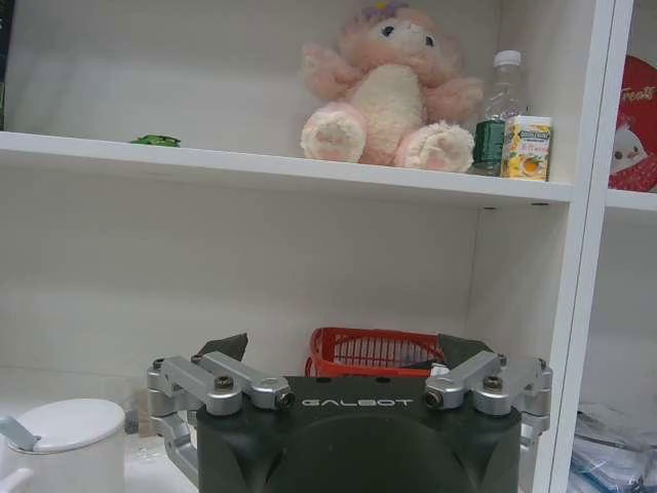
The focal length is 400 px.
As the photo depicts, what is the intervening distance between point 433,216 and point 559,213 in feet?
0.762

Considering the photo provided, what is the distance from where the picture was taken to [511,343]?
509 mm

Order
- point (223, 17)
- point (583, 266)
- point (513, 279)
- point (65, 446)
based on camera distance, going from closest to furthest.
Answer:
1. point (65, 446)
2. point (583, 266)
3. point (513, 279)
4. point (223, 17)

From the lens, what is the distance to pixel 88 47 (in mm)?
622

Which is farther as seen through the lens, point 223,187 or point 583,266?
point 223,187

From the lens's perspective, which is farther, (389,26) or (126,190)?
(126,190)

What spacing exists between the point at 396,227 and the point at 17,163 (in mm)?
556

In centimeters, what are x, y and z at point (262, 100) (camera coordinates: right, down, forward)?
(-9.5, -23.7, 63.1)

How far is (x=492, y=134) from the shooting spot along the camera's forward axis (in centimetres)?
50.6

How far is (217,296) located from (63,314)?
25.3 centimetres

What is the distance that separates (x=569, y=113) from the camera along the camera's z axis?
42.9 centimetres

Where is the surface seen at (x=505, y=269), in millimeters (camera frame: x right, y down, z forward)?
(250, 26, 546)

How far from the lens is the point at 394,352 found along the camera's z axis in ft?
2.141

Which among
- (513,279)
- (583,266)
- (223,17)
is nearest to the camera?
(583,266)

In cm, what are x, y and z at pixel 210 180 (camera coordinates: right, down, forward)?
(-15.0, -9.4, 53.8)

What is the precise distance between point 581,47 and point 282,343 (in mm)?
553

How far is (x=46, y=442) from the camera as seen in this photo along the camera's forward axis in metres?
0.306

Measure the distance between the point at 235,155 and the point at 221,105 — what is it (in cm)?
27.1

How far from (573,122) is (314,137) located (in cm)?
27.4

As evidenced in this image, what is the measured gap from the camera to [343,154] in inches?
17.07

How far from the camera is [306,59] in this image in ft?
1.721

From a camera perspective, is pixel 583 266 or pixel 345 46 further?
pixel 345 46

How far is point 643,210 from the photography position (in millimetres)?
417
